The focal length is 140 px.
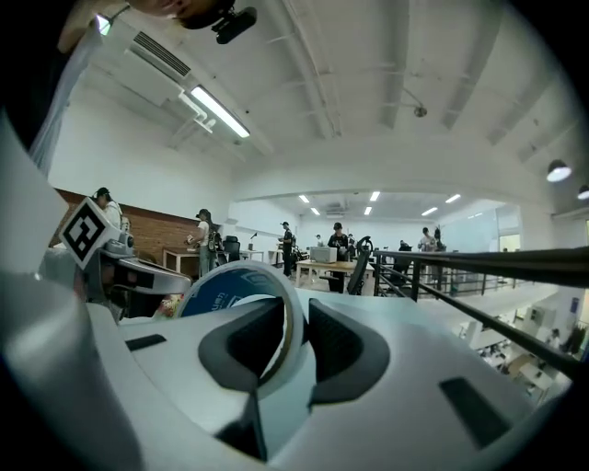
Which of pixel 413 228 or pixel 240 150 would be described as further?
pixel 413 228

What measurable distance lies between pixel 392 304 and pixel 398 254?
2.825 ft

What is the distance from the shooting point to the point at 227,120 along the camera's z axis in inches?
67.61

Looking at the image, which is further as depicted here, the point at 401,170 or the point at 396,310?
the point at 401,170

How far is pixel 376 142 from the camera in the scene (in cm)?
235.1

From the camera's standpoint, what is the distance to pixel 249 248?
14.784 ft

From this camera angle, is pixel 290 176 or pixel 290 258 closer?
pixel 290 176

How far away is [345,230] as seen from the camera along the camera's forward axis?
562.8 centimetres

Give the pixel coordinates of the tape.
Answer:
(221, 286)

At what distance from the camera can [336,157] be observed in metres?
2.623

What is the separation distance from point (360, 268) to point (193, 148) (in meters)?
4.010

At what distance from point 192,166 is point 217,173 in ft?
2.349

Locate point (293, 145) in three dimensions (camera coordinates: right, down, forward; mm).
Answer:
(-68, -2081, 3029)

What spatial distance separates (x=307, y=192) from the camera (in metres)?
2.817

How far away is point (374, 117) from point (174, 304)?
3.666 meters

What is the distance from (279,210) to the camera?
19.652 ft

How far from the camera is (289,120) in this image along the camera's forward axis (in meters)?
2.308

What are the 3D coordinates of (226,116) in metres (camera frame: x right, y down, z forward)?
(-1.055, -1.772, 1.625)
